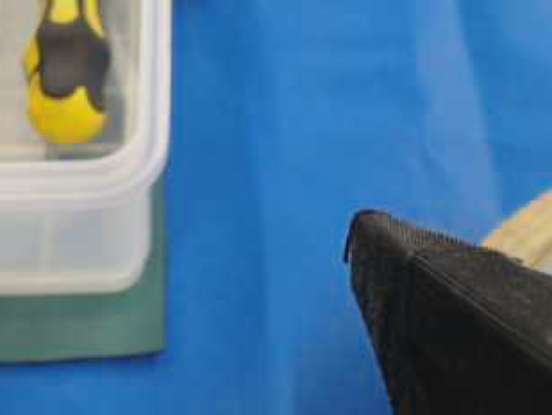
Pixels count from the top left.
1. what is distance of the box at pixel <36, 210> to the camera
By my estimate, the box at pixel <36, 210> is 283 millimeters from the camera.
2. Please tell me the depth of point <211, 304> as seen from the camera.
From the viewpoint of this photo, point <211, 304> is 349 millimeters away.
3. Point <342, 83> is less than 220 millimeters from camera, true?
No.
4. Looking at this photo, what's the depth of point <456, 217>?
Seen from the camera, point <456, 217> lies at a depth of 370 millimeters.
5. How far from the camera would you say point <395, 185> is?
Point <395, 185> lies at roughly 376 millimeters from the camera.
